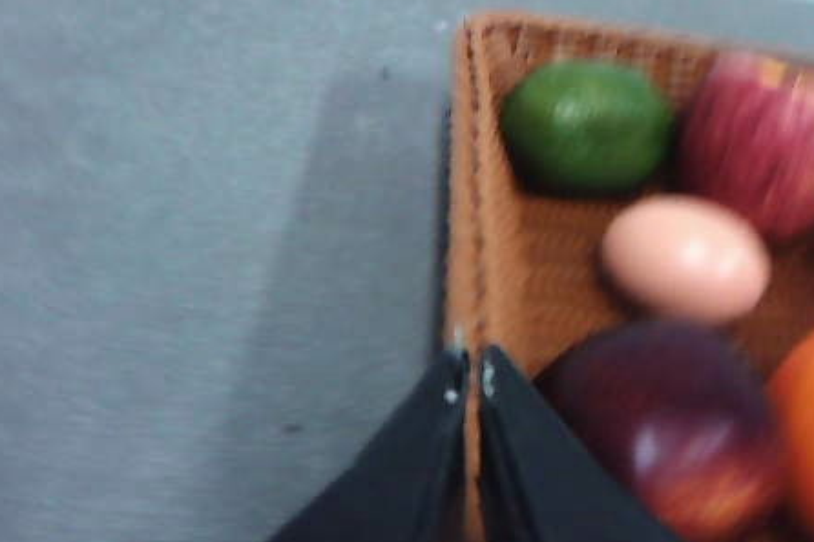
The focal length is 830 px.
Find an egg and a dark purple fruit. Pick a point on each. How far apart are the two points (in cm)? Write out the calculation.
Egg: at (687, 258), depth ≈ 29.2 cm
Dark purple fruit: at (676, 424), depth ≈ 19.5 cm
Offset across the image ≈ 4.0 cm
Depth offset = 29.2 - 19.5 = 9.7 cm
Distance = √(offset across the image² + depth offset²) = √(4.0² + 9.7²) = 10.5 cm
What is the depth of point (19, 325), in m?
0.27
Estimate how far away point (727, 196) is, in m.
0.35
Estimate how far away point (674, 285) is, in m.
0.29
